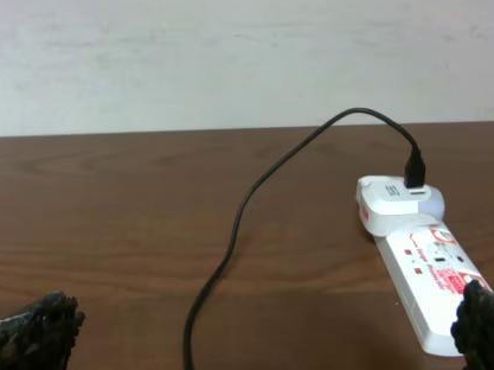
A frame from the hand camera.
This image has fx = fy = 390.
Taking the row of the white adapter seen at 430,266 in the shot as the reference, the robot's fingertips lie below it.
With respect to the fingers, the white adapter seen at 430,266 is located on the right.
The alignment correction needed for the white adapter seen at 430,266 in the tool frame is 137 mm right and 115 mm down.
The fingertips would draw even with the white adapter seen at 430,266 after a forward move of 181 mm.
